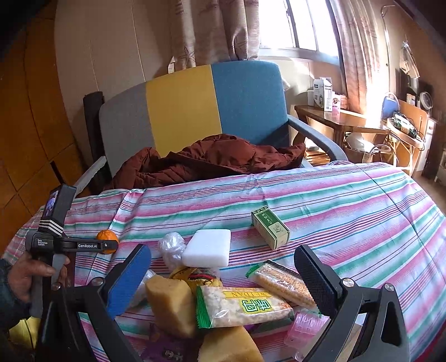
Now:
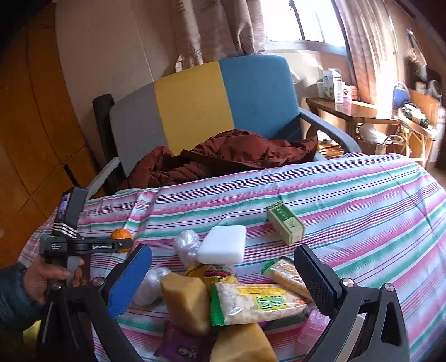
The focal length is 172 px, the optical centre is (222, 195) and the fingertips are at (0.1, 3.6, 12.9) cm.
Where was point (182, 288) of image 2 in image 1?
[167, 290]
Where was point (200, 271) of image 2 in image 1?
[184, 274]
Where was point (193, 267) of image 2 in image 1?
[177, 270]
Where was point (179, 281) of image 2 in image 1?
[165, 284]
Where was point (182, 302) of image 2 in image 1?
[167, 305]
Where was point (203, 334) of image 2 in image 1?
[189, 337]
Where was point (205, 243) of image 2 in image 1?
[190, 246]
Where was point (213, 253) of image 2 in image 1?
[198, 256]
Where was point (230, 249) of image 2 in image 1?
[215, 252]
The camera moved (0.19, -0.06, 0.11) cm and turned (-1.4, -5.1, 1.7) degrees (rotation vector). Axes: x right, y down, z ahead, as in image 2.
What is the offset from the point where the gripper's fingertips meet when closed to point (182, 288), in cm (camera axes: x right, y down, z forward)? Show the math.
Match in image 1: (167, 290)
Lens distortion: too large to triangulate
Depth by eye ≈ 15.6 cm
Right of the camera ≈ -4.1 cm
Down from the camera ≈ 9.7 cm
From the fingertips = (right, down, depth) - fingertips = (-4.1, 9.7, 15.6) - (0.1, 3.6, 12.9) = (-4.2, 6.1, 2.7) cm
Would closing now pinch that exact spot? no
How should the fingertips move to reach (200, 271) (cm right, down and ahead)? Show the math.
Match in image 1: (184, 274)
Lens distortion: small
Without the rotation = (184, 274) rotated by (1.4, 5.1, -1.7) degrees = (202, 269)
Shift in x = 202 - 200 = 2 px, too small to triangulate
Depth by eye ≈ 20.1 cm
Right of the camera ≈ -2.8 cm
Down from the camera ≈ 9.7 cm
From the fingertips = (right, down, depth) - fingertips = (-2.8, 9.7, 20.1) - (0.1, 3.6, 12.9) = (-2.9, 6.1, 7.2) cm
Would closing now pinch that exact spot? no
